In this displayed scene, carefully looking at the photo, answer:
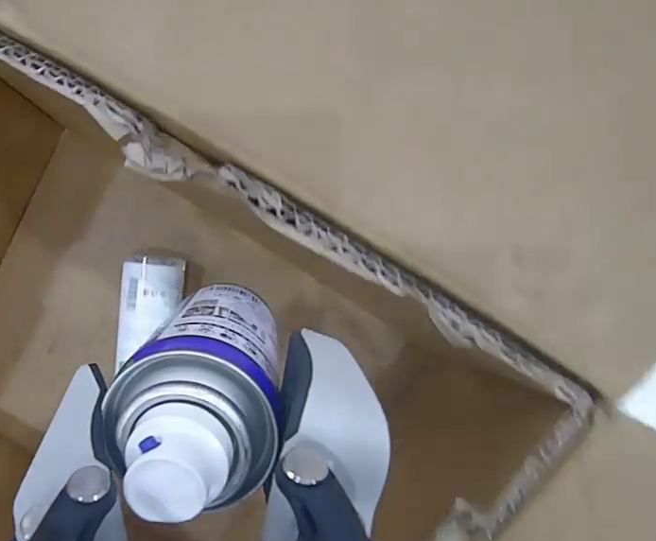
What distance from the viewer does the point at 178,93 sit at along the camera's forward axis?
151mm

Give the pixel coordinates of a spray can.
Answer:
(211, 345)

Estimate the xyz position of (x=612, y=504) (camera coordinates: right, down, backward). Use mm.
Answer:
(90, 75, -156)

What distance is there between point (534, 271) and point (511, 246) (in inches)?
0.42

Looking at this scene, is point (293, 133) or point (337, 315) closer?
point (293, 133)

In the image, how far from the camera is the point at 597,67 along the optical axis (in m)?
0.15

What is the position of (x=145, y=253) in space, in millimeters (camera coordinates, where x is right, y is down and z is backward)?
(-126, -11, -301)

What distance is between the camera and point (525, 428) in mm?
177

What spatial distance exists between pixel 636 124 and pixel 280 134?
10.3cm

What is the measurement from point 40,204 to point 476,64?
28.5cm

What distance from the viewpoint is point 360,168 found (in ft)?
0.51

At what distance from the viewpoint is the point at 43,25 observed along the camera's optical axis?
5.83 inches

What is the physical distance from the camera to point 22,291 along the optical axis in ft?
0.96

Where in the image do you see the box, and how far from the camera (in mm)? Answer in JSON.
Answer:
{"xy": [282, 38], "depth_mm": 151}

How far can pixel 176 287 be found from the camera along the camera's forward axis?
0.27m

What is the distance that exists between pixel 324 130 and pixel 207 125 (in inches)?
1.49

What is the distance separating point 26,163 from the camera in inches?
10.91

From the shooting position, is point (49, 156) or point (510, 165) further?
point (49, 156)

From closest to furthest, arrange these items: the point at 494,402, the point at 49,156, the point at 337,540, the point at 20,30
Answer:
the point at 337,540, the point at 20,30, the point at 494,402, the point at 49,156
